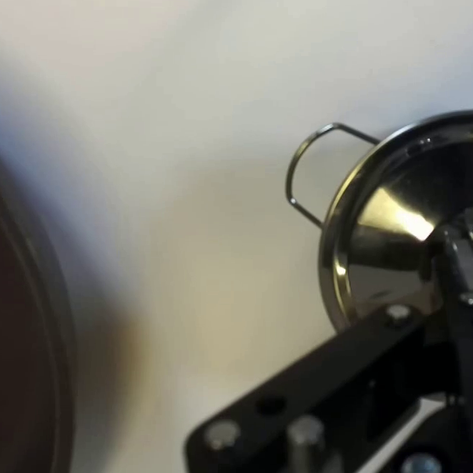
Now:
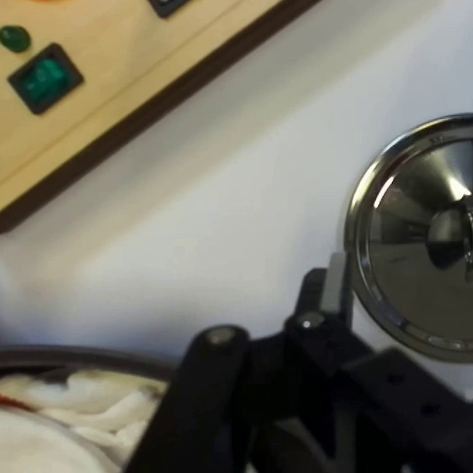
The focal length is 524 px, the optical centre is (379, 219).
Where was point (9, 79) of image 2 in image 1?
out of view
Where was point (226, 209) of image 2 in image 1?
out of view
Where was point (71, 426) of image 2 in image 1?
out of view
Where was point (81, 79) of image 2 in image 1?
out of view
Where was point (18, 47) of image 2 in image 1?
out of view
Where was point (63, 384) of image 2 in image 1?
out of view
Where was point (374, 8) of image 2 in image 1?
out of view
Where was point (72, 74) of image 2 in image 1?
out of view
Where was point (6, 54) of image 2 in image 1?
out of view
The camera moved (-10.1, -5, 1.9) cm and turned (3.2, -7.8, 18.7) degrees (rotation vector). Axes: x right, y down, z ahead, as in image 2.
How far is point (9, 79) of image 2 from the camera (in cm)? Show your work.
Same point in image 1: out of view, so can't triangulate
Depth ≈ 18.0 cm
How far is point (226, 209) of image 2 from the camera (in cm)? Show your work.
Same point in image 1: out of view, so can't triangulate
Depth ≈ 21.0 cm
